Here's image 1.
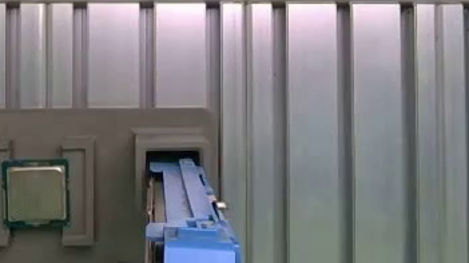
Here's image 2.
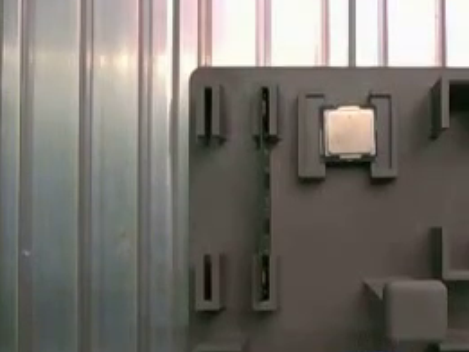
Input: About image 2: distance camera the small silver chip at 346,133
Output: The depth is 0.457 metres.
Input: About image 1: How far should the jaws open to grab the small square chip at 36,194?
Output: Around 0.036 metres, I'd say.
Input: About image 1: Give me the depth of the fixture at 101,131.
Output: Around 0.303 metres.
